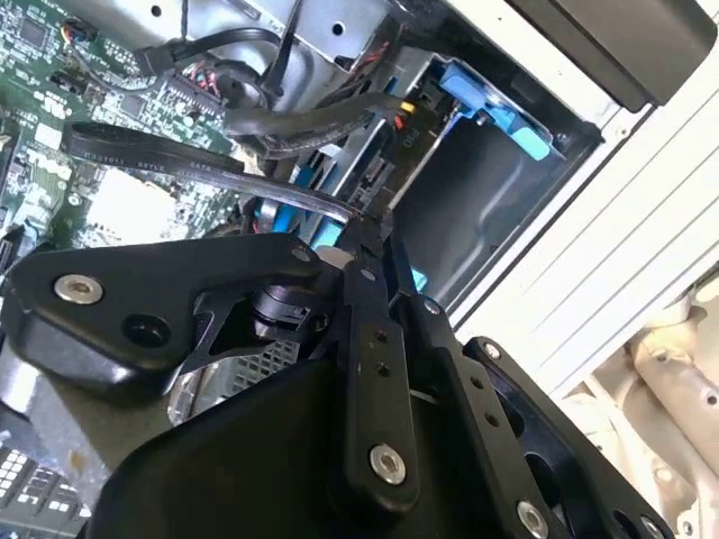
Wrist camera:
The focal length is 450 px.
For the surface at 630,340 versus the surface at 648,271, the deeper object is the surface at 630,340.
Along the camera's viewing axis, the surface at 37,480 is 31.3cm out.
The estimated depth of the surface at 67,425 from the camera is 6.2cm.
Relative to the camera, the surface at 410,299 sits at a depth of 12.7cm.
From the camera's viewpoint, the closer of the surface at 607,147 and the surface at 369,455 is the surface at 369,455.
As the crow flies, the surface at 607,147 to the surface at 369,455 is 14.6cm.
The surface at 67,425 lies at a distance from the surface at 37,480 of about 33.8cm.
